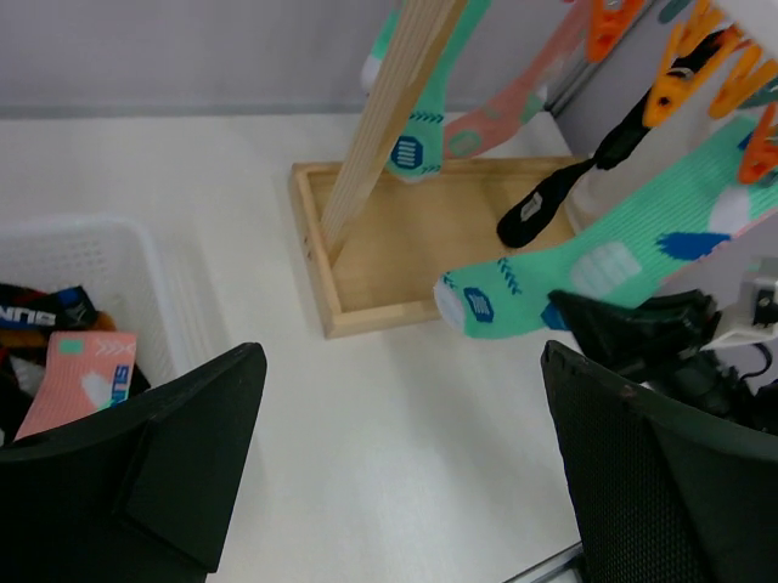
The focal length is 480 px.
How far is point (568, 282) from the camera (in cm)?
44.3
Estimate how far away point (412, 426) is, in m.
0.595
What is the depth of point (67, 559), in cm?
6.9
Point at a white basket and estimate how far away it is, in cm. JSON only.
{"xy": [103, 254], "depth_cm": 49.8}
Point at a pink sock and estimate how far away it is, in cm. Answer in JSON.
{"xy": [88, 377], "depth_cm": 46.9}
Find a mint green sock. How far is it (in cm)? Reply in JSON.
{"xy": [693, 207], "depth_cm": 38.0}
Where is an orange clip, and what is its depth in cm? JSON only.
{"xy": [609, 23], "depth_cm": 28.6}
